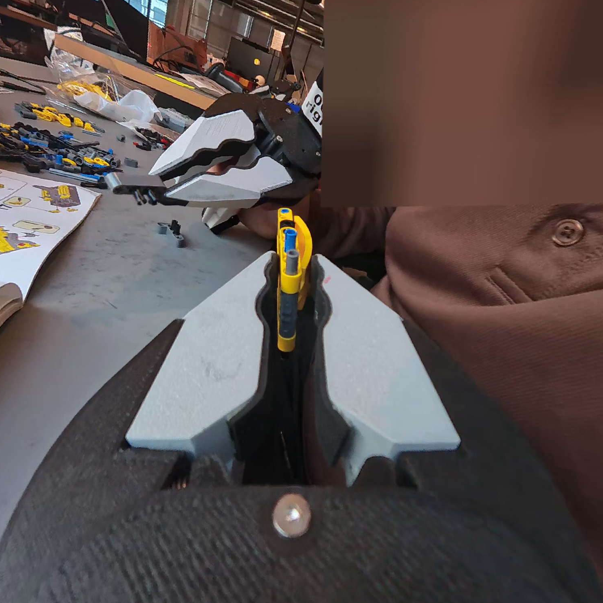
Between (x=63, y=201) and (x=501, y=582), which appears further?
(x=63, y=201)

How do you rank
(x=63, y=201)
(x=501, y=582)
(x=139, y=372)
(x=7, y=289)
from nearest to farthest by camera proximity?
(x=501, y=582), (x=139, y=372), (x=7, y=289), (x=63, y=201)

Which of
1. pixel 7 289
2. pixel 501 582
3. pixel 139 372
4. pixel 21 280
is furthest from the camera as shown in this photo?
pixel 21 280

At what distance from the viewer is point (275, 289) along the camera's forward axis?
126 millimetres

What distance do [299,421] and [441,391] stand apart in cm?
9.1

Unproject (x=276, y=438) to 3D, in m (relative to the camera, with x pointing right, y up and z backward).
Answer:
(-0.011, -0.059, -0.145)

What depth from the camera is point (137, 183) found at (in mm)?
161

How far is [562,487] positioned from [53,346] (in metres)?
0.241

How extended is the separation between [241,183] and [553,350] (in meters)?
0.192

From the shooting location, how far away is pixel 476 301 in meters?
0.180

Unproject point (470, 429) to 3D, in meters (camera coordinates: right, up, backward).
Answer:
(0.034, -0.026, -0.068)

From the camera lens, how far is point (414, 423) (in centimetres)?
6.9

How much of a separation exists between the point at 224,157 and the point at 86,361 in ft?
0.540

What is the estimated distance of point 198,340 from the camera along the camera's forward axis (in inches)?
3.44

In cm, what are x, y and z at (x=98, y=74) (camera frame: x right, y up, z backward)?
(-38.0, 42.5, -58.1)

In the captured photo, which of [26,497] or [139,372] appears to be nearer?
[26,497]

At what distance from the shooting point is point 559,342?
151 millimetres

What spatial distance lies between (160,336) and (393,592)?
0.074m

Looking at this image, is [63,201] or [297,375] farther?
[63,201]

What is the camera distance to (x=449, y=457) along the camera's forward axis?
63mm

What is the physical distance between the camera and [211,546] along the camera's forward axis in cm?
4.8

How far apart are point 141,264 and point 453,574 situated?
24.1cm

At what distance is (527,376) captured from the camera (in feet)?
0.541
